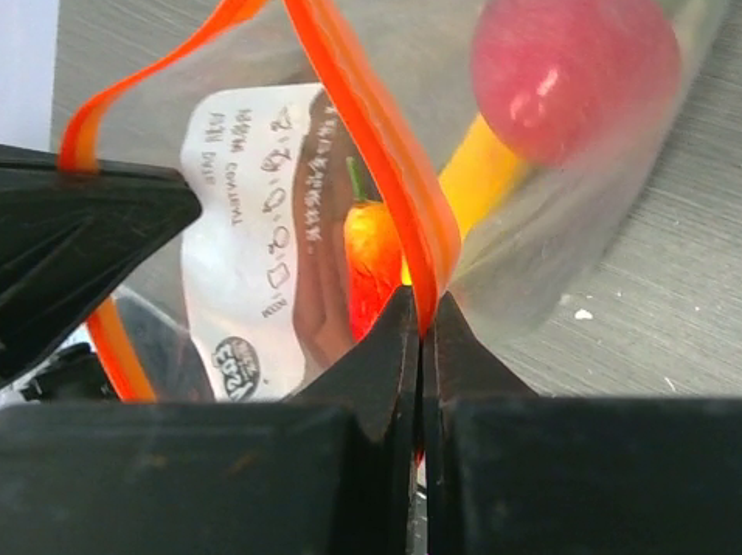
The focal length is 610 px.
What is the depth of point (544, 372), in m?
0.408
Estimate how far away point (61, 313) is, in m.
0.187
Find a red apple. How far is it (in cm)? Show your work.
Pixel: (575, 59)
Edges: (474, 88), (671, 26)
Size in the image = √((671 - 474)² + (88 - 26)²) = 207 px
Physical size ≈ 12.1 cm
Distance = focal length · physical size / size in the image = 610 · 12.1 / 207 = 35.7 cm
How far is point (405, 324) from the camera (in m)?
0.113
